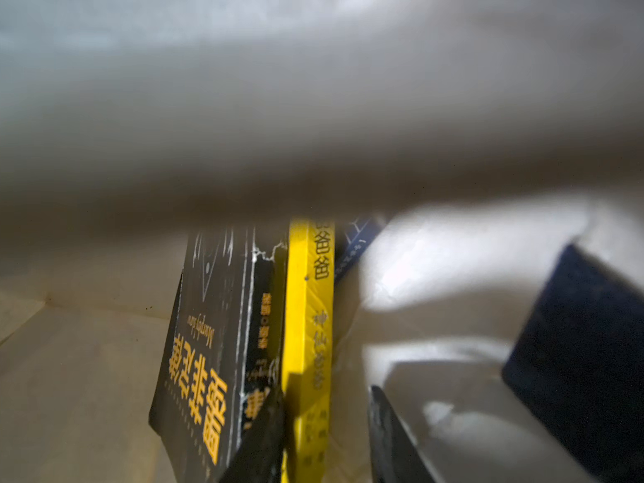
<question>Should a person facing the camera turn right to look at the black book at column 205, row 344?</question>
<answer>yes</answer>
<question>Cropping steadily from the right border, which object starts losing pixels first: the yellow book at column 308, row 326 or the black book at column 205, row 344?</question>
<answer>the yellow book</answer>
